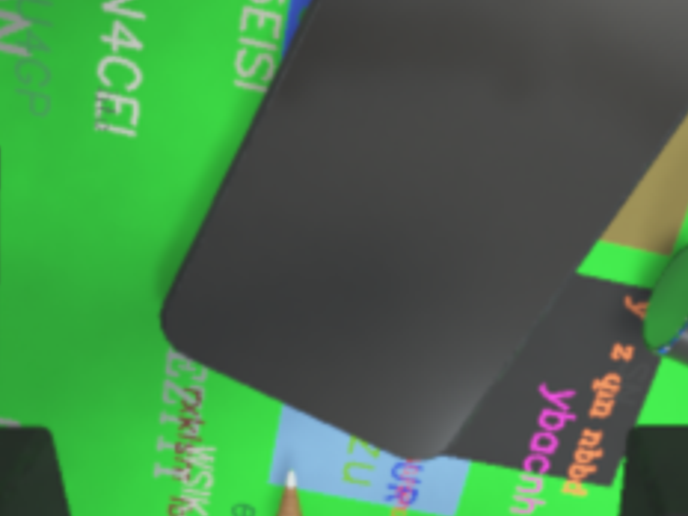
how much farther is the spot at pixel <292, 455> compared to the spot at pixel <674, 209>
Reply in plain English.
That's about 0.03 m.
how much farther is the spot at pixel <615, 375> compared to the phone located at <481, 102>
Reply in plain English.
That's about 0.03 m.
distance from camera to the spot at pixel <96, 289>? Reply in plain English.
That's 0.23 m.
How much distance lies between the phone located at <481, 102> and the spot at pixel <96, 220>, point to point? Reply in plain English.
My estimate is 0.09 m.
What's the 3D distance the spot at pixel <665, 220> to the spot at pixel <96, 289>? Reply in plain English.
0.13 m or so.
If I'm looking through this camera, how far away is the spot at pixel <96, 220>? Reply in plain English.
Close to 0.22 m.
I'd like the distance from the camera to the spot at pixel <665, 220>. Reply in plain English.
I'd estimate 0.21 m.
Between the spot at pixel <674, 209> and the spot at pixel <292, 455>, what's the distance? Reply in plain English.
Estimated: 0.11 m.
